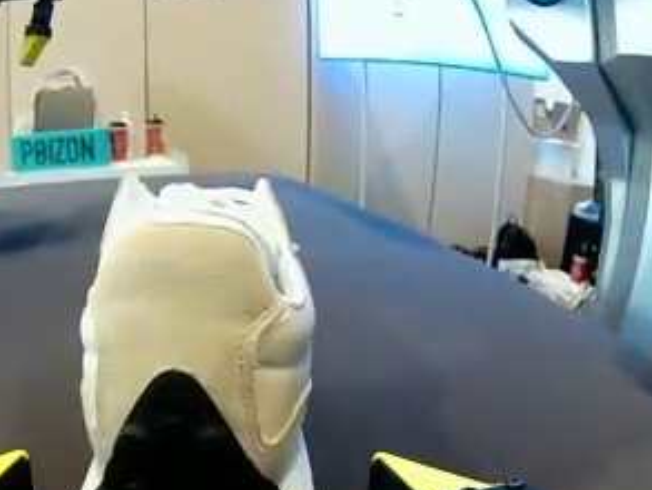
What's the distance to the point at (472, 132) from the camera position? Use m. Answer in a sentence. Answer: The picture puts the point at (472, 132) at a depth of 2.75 meters.
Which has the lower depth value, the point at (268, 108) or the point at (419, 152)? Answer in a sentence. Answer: Of the point at (419, 152) and the point at (268, 108), the one nearer the lens is the point at (268, 108).
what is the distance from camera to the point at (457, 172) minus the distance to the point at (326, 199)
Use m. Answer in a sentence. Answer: The difference in camera distance, the point at (457, 172) minus the point at (326, 199), is 1.96 meters.
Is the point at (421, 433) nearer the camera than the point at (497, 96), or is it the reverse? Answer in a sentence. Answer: Of the point at (421, 433) and the point at (497, 96), the shallower in depth is the point at (421, 433).
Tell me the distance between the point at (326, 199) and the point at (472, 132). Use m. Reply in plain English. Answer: Straight-line distance, the point at (326, 199) to the point at (472, 132): 2.20 meters.
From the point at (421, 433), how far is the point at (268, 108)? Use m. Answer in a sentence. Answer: In the real scene, the point at (421, 433) and the point at (268, 108) are separated by 2.22 meters, point to point.
